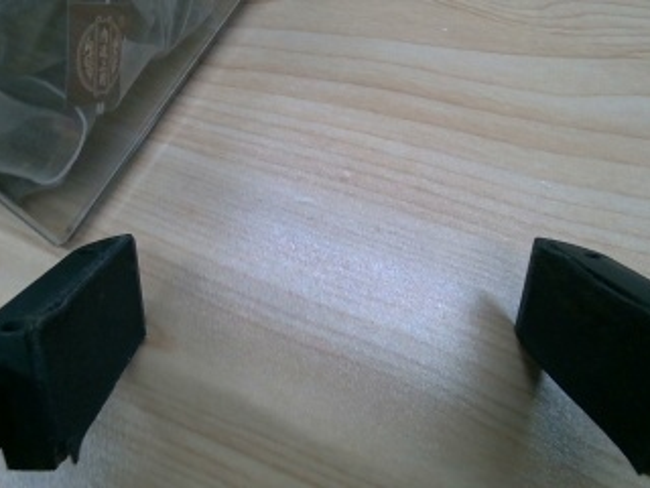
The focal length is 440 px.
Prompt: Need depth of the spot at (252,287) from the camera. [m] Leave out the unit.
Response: 0.102

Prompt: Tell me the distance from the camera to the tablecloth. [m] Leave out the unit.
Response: not in view

